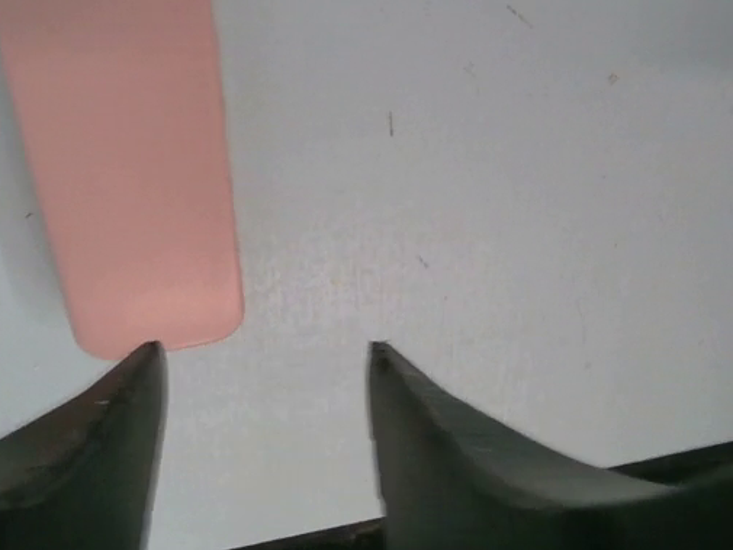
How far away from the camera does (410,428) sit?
104 mm

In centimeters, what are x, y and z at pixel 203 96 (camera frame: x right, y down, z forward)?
(-5.5, -6.0, 20.5)

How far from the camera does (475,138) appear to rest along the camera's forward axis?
285mm

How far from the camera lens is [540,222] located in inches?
12.53

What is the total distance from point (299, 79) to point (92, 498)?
19.6 centimetres

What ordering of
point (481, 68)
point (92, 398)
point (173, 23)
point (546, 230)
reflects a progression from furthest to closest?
point (546, 230), point (481, 68), point (173, 23), point (92, 398)

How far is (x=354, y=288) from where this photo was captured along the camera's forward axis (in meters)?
0.299

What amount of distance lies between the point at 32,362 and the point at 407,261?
17.8cm

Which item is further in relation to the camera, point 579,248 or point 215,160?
point 579,248

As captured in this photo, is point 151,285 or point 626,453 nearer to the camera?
point 151,285

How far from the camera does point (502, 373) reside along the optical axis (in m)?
0.357

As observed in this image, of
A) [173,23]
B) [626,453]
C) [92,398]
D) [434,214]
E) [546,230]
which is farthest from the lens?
[626,453]

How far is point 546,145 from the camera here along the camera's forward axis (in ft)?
0.982

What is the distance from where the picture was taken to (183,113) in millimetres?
204

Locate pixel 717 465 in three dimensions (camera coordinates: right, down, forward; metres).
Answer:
(0.238, 0.131, 0.466)

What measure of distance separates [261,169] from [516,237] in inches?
5.22

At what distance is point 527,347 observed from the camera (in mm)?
354

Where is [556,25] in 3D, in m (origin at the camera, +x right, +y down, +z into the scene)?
(0.078, -0.104, 0.274)

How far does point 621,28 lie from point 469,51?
0.231 ft

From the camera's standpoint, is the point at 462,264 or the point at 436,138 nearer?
the point at 436,138

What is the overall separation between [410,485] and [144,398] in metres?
0.053

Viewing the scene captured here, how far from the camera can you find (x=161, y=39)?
0.628 feet

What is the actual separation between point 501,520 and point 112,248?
187 millimetres
